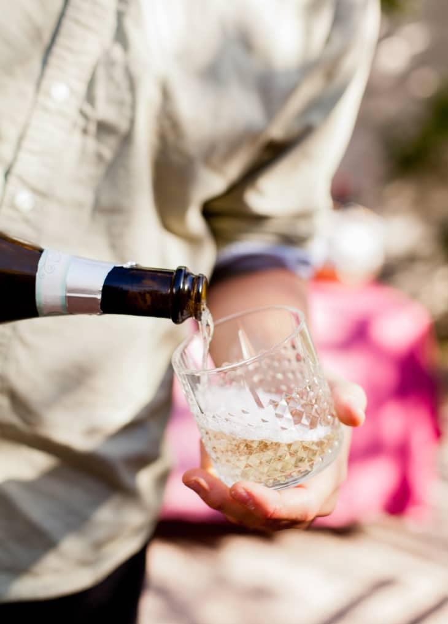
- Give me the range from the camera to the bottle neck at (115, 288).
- Its depth is about 51.4 cm.
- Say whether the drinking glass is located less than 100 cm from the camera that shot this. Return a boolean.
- True
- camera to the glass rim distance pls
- Maybe 54.6 cm.
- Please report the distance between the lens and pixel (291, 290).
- That's 67.8 cm.
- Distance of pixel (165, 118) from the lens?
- Pixel (165, 118) sits about 59.3 cm away.
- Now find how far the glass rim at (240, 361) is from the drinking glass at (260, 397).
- About 3.4 cm apart.
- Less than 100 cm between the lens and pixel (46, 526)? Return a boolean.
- True
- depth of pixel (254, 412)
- Its depth is about 55.9 cm.
